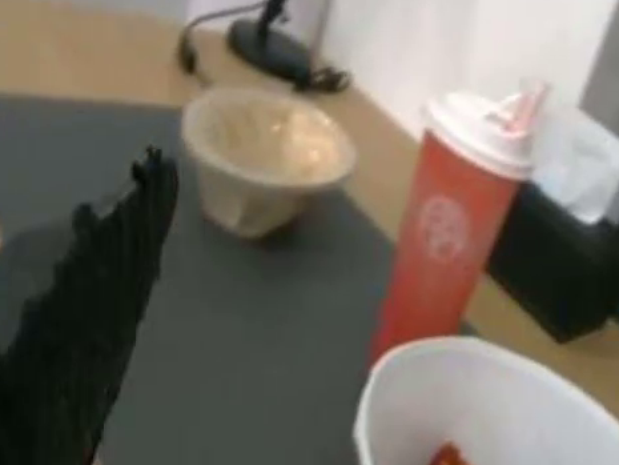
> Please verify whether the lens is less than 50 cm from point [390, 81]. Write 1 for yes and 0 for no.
0
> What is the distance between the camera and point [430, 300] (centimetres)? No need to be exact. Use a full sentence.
Along the camera's viewing axis, point [430, 300] is 49 cm out.
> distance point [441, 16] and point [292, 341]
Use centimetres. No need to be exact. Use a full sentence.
Going straight from point [441, 16] to point [292, 341] covers 61 cm.
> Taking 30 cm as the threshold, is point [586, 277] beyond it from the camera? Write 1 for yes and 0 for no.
1
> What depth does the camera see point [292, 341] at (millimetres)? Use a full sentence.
The estimated depth of point [292, 341] from the camera is 562 mm.
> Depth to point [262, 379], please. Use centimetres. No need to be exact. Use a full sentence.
Point [262, 379] has a depth from the camera of 52 cm.
